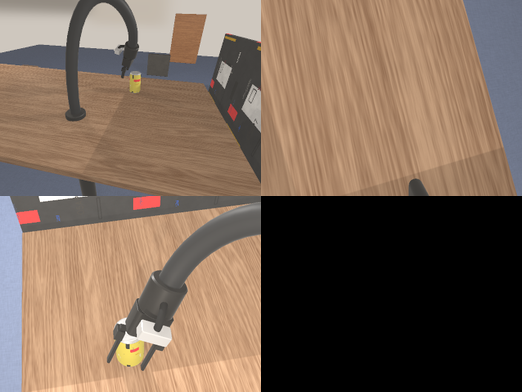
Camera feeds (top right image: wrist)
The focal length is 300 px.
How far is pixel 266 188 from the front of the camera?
0.702 feet

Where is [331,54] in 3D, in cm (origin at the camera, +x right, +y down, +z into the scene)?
(-5.4, -3.9, 26.5)

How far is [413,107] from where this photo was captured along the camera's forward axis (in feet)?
0.979

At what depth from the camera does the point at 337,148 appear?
24.9 centimetres

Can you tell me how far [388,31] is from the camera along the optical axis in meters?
0.303

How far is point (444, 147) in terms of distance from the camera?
1.006ft

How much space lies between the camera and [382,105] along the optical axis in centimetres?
28.1

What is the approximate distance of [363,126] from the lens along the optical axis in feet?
0.872

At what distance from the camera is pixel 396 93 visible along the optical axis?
0.956ft

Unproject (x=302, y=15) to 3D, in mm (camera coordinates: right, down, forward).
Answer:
(-79, -74, 259)

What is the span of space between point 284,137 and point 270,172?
29 mm

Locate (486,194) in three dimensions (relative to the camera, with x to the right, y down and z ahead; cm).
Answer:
(9.7, 9.9, 32.1)

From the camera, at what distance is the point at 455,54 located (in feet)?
1.126
